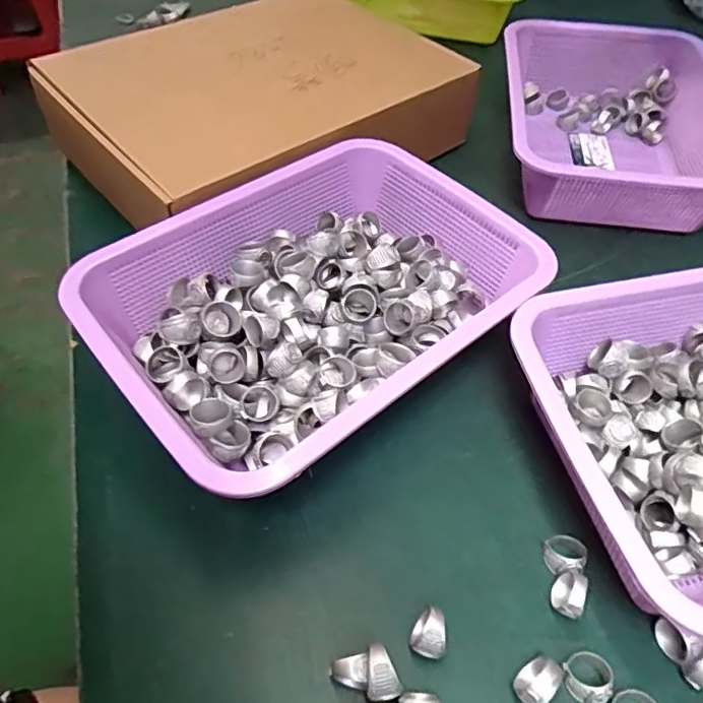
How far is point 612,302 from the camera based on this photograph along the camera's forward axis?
1.333ft

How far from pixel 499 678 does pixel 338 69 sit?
512 mm

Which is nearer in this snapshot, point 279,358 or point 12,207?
point 279,358

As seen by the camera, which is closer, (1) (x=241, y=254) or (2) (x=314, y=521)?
(2) (x=314, y=521)

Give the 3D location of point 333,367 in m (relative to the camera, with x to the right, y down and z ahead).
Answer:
(-0.013, 0.011, 0.407)

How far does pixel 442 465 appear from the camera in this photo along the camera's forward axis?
398 millimetres

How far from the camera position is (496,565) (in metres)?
0.358

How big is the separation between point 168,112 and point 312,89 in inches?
5.94

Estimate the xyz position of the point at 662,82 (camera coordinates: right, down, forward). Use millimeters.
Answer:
(357, -308, 661)

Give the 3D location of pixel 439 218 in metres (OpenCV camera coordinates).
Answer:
(0.074, -0.112, 0.488)

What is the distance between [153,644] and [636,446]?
327mm

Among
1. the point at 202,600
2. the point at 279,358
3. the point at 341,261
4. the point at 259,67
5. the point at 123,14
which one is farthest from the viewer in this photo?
the point at 123,14

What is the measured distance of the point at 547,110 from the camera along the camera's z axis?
26.79 inches

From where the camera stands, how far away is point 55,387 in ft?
3.952

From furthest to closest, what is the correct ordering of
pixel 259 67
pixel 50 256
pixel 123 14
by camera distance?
pixel 50 256, pixel 123 14, pixel 259 67

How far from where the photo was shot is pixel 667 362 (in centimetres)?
41.3

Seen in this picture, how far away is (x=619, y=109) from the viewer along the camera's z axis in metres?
0.663

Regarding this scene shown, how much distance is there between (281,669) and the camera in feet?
1.047

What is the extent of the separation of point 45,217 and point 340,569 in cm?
141.4

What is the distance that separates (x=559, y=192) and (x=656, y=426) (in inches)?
9.38

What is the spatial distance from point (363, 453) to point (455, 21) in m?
0.741

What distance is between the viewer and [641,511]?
366mm

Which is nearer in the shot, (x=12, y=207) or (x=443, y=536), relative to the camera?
(x=443, y=536)
